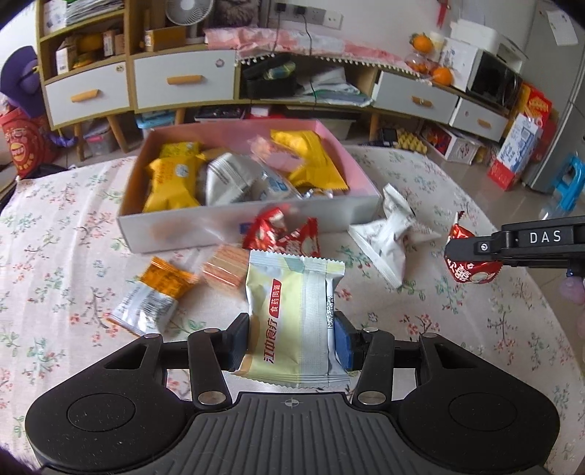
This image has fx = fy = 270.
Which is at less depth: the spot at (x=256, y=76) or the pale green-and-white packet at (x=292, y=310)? the pale green-and-white packet at (x=292, y=310)
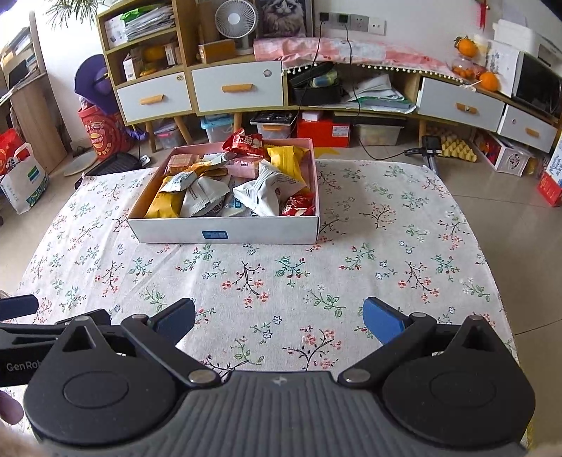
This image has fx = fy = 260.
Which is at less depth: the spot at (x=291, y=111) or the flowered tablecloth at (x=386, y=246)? the flowered tablecloth at (x=386, y=246)
